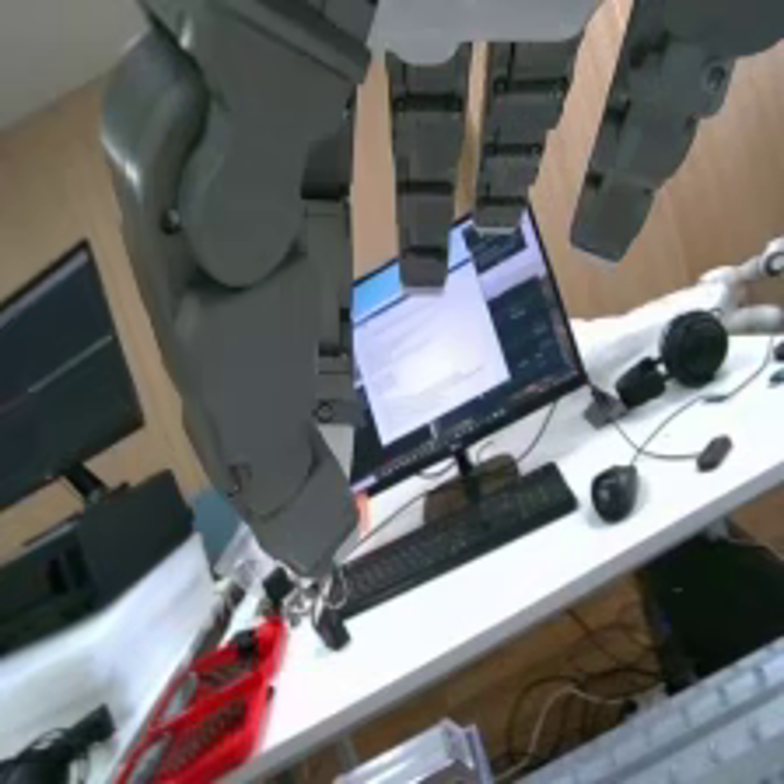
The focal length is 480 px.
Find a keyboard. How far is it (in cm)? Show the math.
Pixel: (540, 495)
Edges: (348, 593), (564, 485)
Apparent span = sqrt((564 - 348)**2 + (593 - 485)**2) = 241 px
True span ~ 39.0 cm
Distance = focal length * true span / apparent span = 480 * 39.0 / 241 = 77.7 cm
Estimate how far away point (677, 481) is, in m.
0.665
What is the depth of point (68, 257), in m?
1.015
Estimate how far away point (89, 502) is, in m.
1.128
